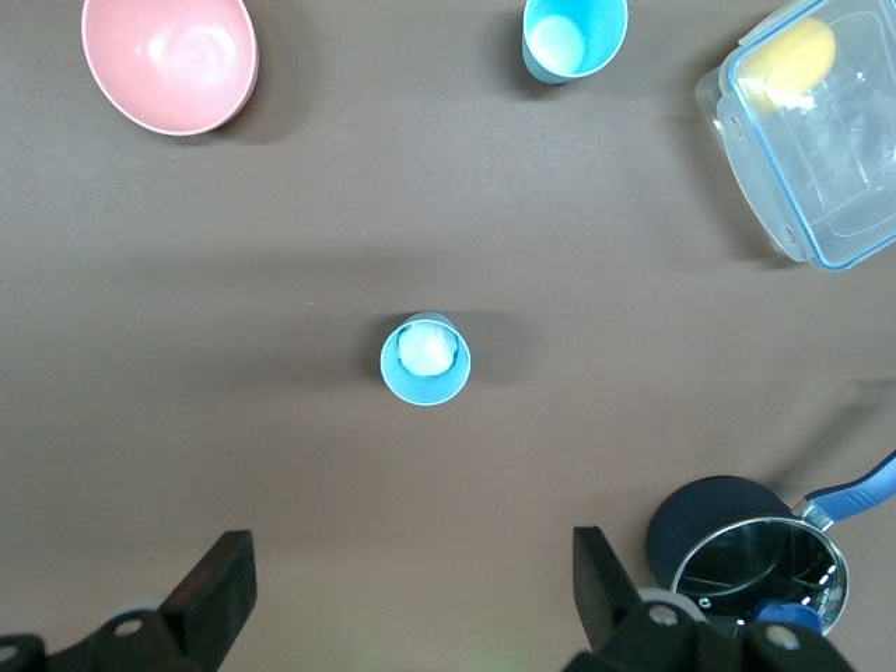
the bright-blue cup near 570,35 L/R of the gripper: right
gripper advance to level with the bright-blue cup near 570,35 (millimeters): 330
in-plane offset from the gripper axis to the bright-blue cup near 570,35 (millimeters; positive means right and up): 116, 282
